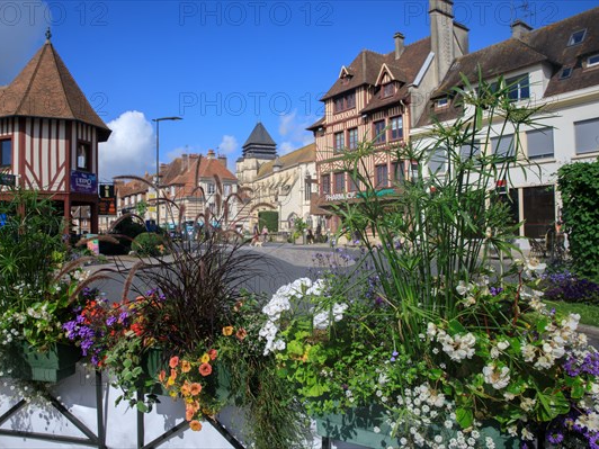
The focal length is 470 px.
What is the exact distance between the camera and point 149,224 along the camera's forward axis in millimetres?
2551

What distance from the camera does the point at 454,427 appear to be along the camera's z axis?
174 centimetres

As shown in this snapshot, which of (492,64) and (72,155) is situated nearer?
(72,155)

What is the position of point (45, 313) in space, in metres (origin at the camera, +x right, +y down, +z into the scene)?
(-1.34, 0.47, 2.47)

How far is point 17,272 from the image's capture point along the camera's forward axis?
2.63 meters

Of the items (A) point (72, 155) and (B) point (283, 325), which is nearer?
(B) point (283, 325)

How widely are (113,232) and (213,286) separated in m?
0.67

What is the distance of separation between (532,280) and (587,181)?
27.5ft

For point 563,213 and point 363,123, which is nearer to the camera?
point 563,213

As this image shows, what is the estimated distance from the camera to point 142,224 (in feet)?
8.54

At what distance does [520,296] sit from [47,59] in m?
24.2

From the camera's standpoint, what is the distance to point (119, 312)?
245cm

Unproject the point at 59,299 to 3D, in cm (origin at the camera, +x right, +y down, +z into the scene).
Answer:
(-133, 42, 260)

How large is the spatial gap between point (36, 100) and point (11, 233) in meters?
19.8

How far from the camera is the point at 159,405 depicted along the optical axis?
243 centimetres

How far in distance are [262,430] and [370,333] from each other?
0.63 metres

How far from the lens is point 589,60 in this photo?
66.3 ft

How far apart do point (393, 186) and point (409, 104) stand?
25.6m

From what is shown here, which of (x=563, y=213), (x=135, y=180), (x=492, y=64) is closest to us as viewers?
(x=135, y=180)

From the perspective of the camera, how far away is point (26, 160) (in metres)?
18.7

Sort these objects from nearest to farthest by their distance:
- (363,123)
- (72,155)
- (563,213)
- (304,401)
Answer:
1. (304,401)
2. (563,213)
3. (72,155)
4. (363,123)

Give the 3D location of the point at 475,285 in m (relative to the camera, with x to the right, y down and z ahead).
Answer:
(0.70, 0.24, 1.91)

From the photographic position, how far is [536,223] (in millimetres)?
20867
